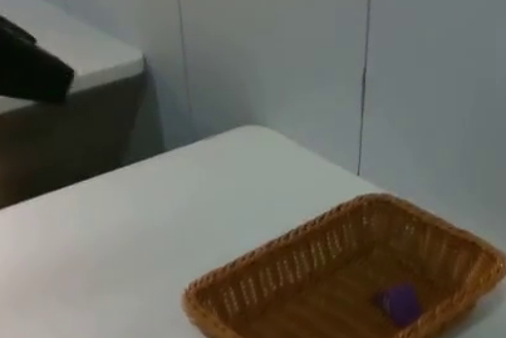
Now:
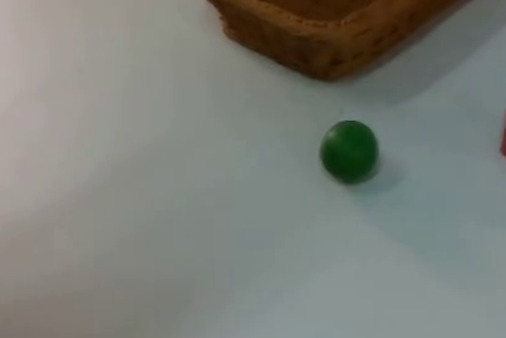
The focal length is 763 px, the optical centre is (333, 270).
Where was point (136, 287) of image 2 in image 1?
out of view
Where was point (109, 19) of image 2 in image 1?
[103, 326]
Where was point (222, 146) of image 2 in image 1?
out of view
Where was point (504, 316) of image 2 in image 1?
out of view
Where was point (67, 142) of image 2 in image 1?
out of view
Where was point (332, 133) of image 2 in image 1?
out of view
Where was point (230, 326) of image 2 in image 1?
out of view
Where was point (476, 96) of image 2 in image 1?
out of view
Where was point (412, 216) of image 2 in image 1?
out of view
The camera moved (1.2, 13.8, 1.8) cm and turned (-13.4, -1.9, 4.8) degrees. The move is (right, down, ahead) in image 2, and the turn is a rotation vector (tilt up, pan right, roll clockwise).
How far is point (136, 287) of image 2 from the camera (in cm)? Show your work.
Match in image 1: out of view, so can't triangulate
Depth by eye ≈ 51.9 cm
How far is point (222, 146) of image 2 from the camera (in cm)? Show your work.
Match in image 1: out of view, so can't triangulate
Depth by eye ≈ 61.4 cm
